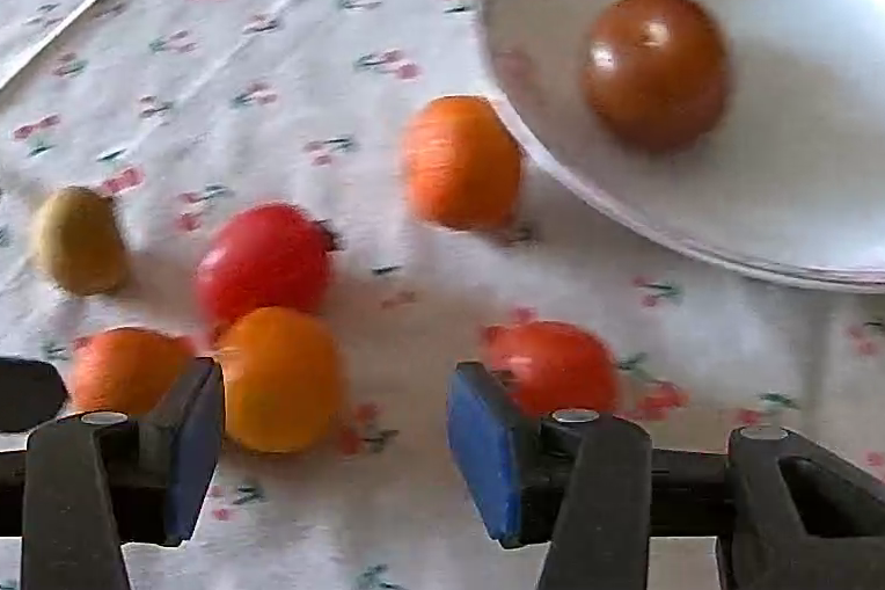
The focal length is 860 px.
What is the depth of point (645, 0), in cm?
21.1
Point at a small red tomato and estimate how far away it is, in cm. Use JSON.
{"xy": [267, 256], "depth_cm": 20.0}
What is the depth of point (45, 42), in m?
0.295
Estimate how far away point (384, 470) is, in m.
0.186
